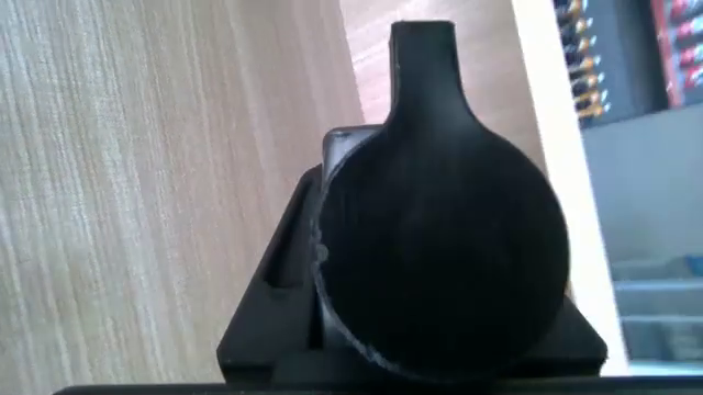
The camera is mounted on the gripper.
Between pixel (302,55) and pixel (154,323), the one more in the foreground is pixel (154,323).
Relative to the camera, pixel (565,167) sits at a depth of 27.9cm.
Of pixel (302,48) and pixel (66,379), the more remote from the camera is pixel (302,48).
